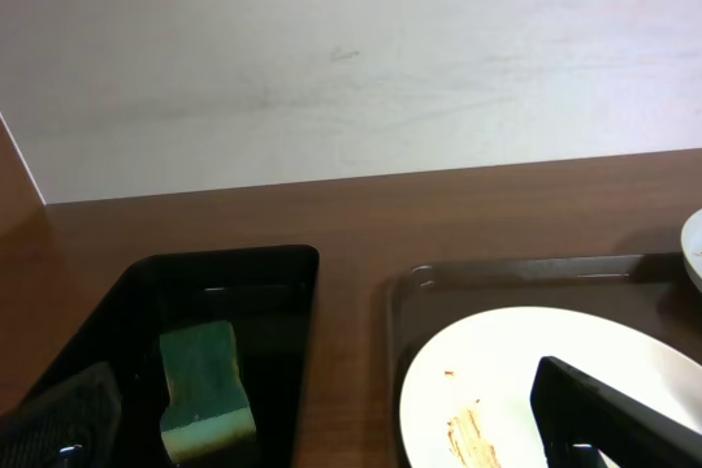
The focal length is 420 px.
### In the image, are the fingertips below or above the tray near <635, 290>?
Below

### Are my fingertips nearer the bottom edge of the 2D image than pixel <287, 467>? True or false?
False

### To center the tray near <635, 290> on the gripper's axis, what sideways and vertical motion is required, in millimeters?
Right by 250 millimeters; down by 118 millimeters

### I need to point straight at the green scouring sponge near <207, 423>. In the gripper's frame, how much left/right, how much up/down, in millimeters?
Left by 72 millimeters; down by 140 millimeters

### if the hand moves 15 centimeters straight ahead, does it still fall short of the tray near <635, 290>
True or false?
True

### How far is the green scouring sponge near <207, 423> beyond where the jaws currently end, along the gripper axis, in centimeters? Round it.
11 centimeters

